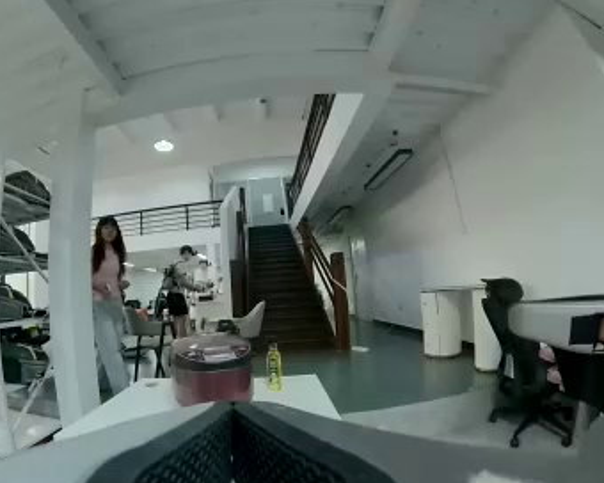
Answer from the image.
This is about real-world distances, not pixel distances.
Euclidean the spot at pixel (x=464, y=201)–the spot at pixel (x=45, y=419):
15 ft
distant one of the spot at pixel (x=32, y=396), the spot at pixel (x=469, y=231):
the spot at pixel (x=469, y=231)
camera proximity the spot at pixel (x=464, y=201) vs the spot at pixel (x=336, y=313):
the spot at pixel (x=464, y=201)
more remote of the spot at pixel (x=45, y=419) and the spot at pixel (x=6, y=423):
the spot at pixel (x=45, y=419)
